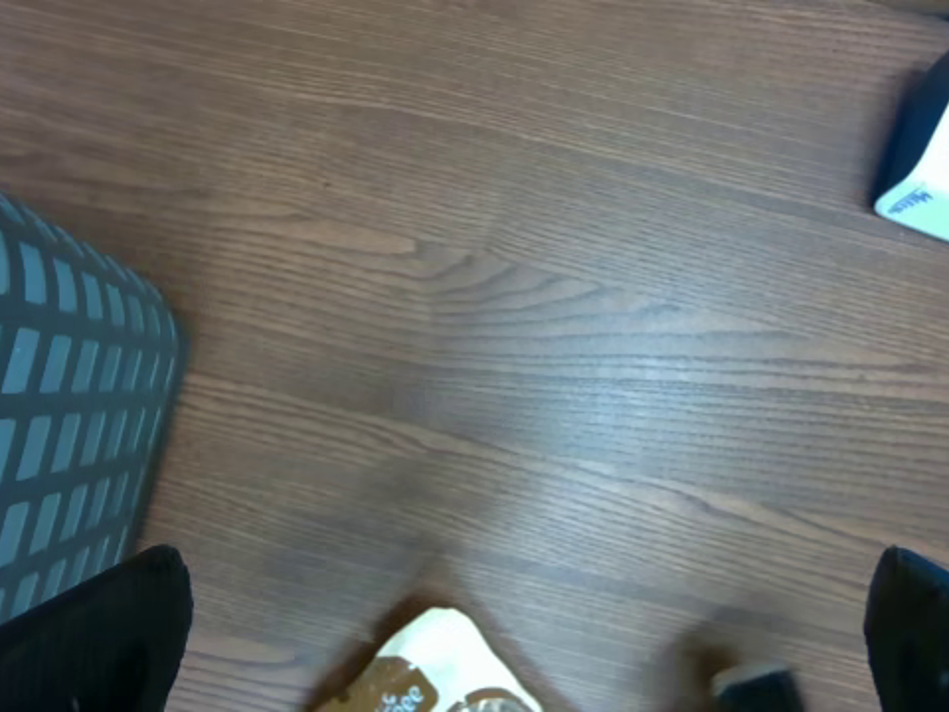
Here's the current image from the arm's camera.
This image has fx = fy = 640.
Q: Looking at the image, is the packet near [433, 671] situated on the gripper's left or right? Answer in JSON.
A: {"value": "left"}
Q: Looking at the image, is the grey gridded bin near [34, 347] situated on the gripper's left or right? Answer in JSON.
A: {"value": "left"}
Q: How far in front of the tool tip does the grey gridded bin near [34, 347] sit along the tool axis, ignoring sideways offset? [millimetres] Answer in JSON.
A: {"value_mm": 151}
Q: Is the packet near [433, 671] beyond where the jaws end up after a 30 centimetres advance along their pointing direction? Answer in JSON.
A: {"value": false}
